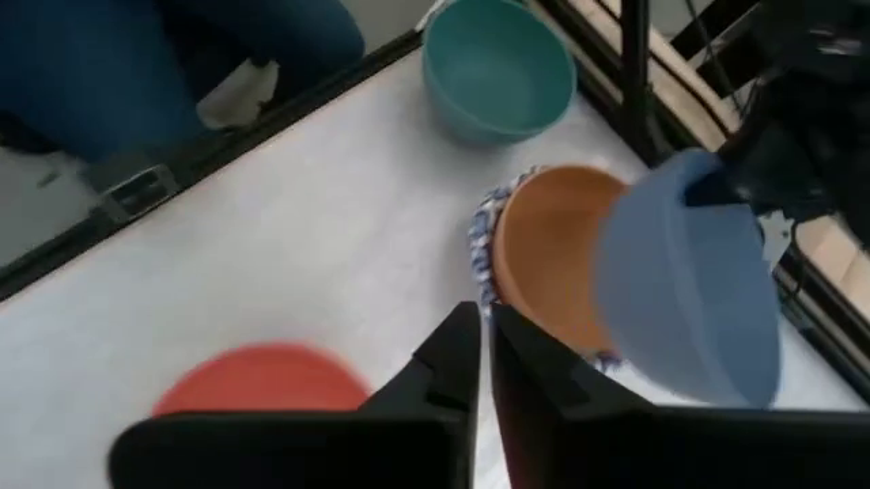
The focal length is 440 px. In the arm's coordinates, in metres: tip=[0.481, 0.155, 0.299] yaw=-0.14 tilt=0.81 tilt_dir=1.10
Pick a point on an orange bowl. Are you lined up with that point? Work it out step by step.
Orange bowl: pixel (552, 272)
Spot straight below the gripper: (350, 393)
Gap right in the image: about 0.174 m
Gap up in the image: about 0.109 m
Image right, in the arm's axes = (cos(yaw), sin(yaw)) = (cos(-0.14), sin(-0.14)) = (0.990, -0.140)
Image up, in the arm's axes = (-sin(yaw), cos(yaw)) = (0.140, 0.990)
Move = gap right * image right + gap up * image up = 0.174 * (0.990, -0.140) + 0.109 * (0.140, 0.990) = (0.188, 0.084) m
New position = tip + move = (0.481, 0.155) + (0.188, 0.084) = (0.669, 0.239) m
Length of the move = sqrt(0.188^2 + 0.084^2) = 0.206 m
Lined up (within 0.02 m)? 0.206 >= 0.02, so no
